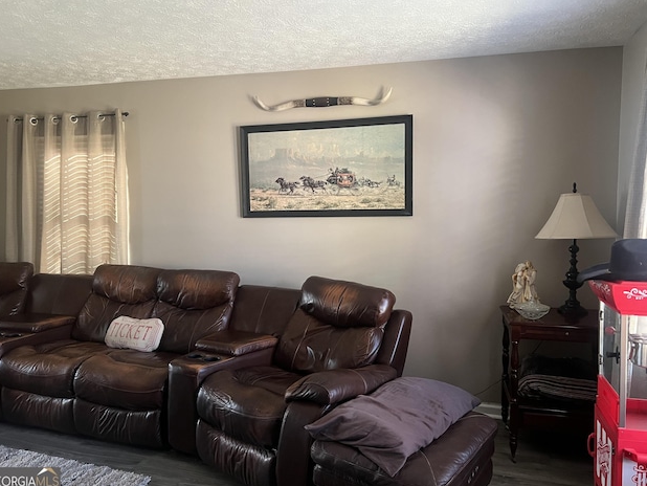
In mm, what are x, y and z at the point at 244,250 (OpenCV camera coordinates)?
(-620, 62, 4215)

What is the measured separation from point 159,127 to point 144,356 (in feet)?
6.21

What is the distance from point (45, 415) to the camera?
335 cm

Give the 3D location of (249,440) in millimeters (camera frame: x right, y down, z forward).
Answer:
(-361, 965, 2631)

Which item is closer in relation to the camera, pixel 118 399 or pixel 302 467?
pixel 302 467

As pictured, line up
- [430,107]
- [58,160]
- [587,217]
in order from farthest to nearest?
[58,160], [430,107], [587,217]

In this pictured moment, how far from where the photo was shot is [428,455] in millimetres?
2182

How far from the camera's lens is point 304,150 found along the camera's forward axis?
3977 mm

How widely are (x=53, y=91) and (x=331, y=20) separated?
2.92 m

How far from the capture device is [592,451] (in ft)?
8.61

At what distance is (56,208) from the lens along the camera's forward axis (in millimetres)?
4642

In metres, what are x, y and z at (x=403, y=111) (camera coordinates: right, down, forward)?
(0.56, -0.92, 3.76)

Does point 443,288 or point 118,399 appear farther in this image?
point 443,288

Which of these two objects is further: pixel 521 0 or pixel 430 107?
pixel 430 107

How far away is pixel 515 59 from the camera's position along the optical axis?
3530 millimetres

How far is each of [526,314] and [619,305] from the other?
1061 millimetres

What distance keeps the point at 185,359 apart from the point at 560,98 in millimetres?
2853

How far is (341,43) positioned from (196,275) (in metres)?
1.88

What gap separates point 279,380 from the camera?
3.05 m

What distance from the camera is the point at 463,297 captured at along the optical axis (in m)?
3.71

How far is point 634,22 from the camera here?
2.91 metres

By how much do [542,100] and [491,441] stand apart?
2.21 meters

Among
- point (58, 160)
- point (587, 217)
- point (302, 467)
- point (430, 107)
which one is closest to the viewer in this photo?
point (302, 467)
